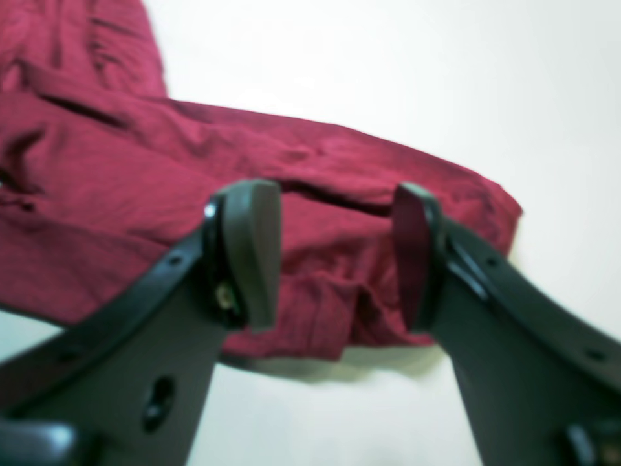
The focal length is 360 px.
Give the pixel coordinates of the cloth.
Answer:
(114, 194)

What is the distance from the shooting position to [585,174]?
0.216 metres

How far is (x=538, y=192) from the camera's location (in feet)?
0.706

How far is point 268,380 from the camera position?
0.194m

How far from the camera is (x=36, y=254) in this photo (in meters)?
0.233

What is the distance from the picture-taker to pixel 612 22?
0.875 ft

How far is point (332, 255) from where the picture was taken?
0.201 metres

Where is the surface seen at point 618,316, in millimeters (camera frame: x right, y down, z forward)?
(163, 45, 176)

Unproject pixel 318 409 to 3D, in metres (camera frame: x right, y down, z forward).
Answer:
(0.004, 0.092, 0.185)

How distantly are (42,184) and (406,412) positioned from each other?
0.268m

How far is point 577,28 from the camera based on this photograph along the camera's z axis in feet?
0.887

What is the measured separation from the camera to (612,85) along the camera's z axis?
0.794 feet
